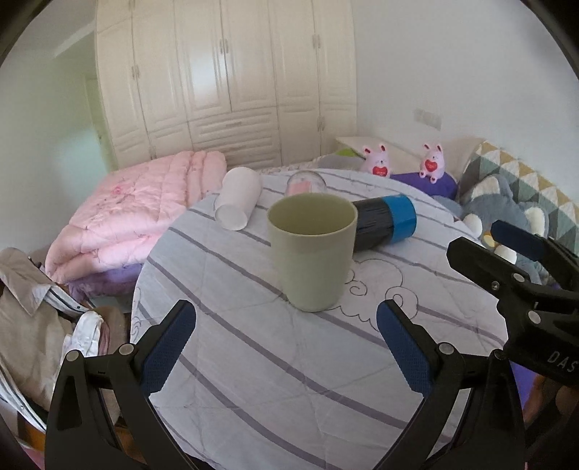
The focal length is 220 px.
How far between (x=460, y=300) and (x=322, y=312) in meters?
0.174

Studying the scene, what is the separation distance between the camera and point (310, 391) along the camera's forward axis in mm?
155

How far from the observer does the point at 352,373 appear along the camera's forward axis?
16.5 centimetres

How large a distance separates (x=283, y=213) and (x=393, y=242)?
17.2cm

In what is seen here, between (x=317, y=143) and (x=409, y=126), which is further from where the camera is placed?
(x=317, y=143)

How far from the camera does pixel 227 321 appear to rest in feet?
0.709

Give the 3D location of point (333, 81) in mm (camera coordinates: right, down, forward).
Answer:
(444, -1447, 1658)

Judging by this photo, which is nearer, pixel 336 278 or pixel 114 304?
pixel 336 278

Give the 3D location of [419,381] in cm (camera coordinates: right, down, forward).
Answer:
(4.9, 5.2, 5.8)

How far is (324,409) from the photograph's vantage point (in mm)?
141

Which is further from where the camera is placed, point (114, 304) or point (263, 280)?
point (114, 304)

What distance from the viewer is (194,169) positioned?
1169 mm

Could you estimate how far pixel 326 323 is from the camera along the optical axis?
0.210 metres

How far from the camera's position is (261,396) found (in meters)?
0.153

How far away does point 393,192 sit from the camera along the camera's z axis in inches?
15.97

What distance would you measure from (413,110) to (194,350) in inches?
67.54

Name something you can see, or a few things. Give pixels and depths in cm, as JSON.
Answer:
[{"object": "green cup", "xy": [312, 253], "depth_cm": 16.9}, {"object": "pink quilt", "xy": [137, 213], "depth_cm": 74.3}, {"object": "round table", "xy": [275, 379], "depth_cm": 16.6}, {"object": "white cup", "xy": [239, 199], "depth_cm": 32.4}]

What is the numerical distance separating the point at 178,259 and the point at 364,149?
2.176 ft
